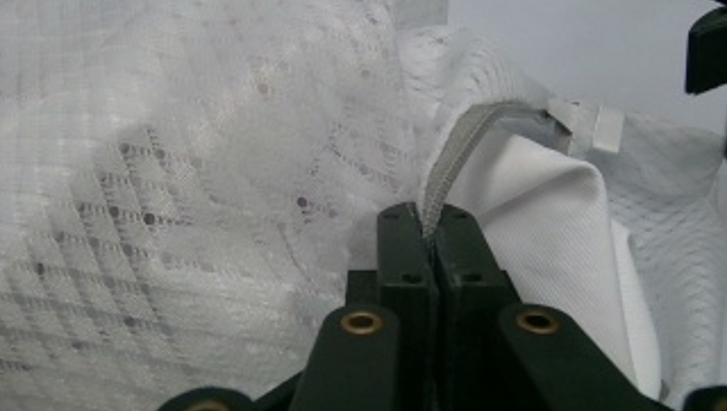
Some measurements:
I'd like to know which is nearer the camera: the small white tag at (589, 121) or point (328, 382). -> point (328, 382)
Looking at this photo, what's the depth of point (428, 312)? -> 0.077 m
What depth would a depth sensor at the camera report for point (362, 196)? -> 0.135 m
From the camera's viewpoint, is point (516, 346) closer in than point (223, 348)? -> yes
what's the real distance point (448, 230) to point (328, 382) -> 0.042 m
